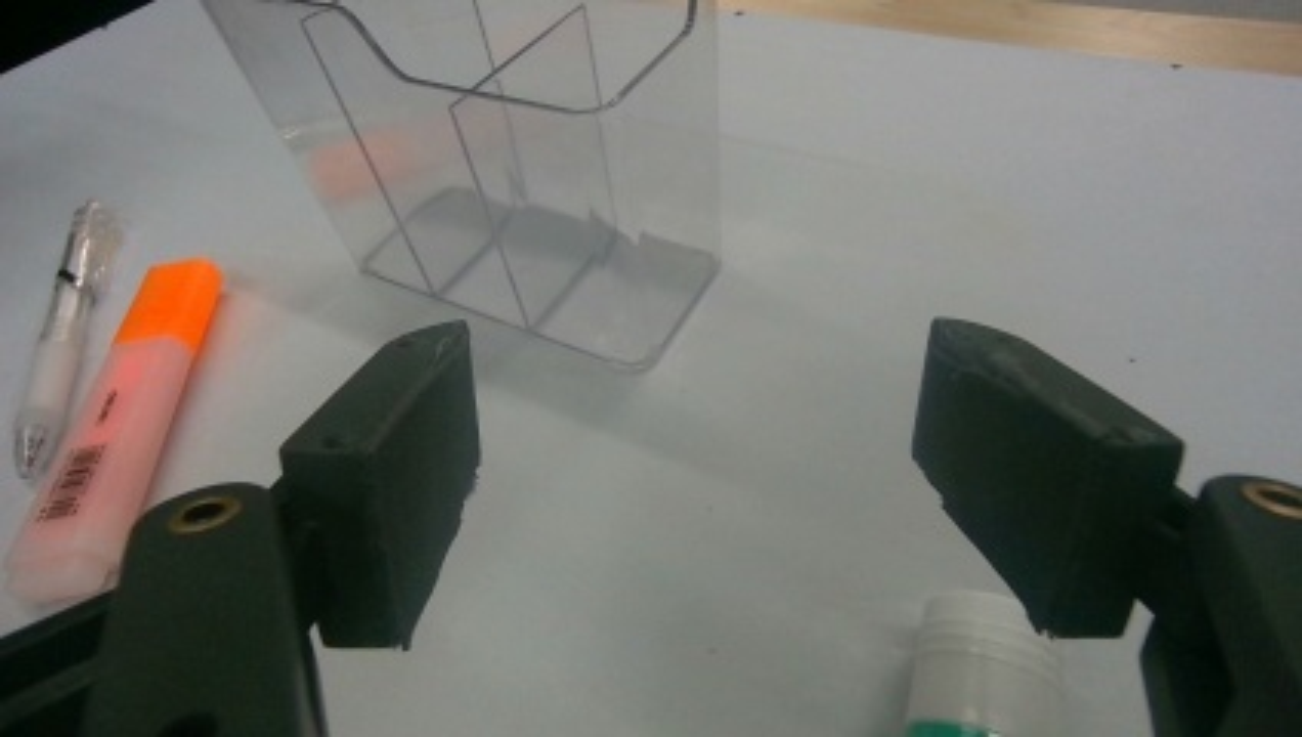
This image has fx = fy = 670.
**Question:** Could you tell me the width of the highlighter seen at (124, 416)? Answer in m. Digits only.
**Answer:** 0.024

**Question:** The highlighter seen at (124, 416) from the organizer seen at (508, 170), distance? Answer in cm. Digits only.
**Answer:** 13.9

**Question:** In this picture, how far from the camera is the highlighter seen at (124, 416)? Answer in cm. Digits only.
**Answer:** 19.4

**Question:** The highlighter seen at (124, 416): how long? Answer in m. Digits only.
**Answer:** 0.120

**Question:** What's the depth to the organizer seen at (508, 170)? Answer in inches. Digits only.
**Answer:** 6.4

